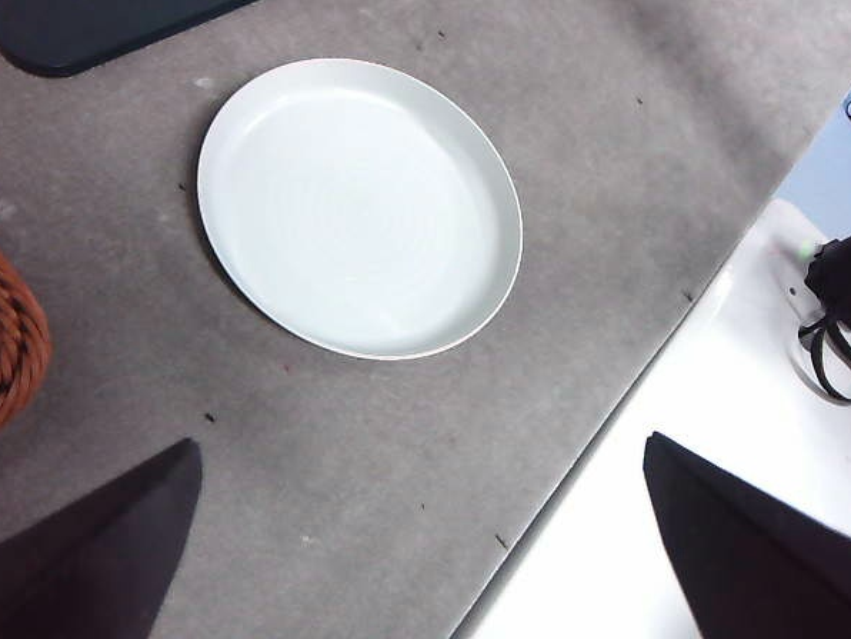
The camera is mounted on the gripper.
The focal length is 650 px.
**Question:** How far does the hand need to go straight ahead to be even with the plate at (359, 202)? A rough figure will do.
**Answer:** The forward distance from the fingertips along the approach axis to the plate is 26 centimeters.

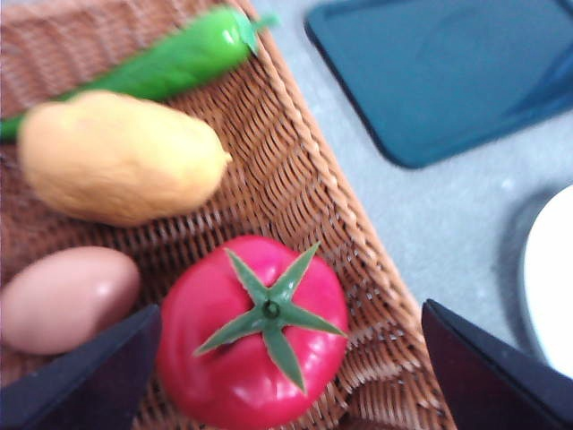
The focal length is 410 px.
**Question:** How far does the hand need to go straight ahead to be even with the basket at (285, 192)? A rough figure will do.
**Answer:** The forward distance from the fingertips along the approach axis to the basket is 11 centimeters.

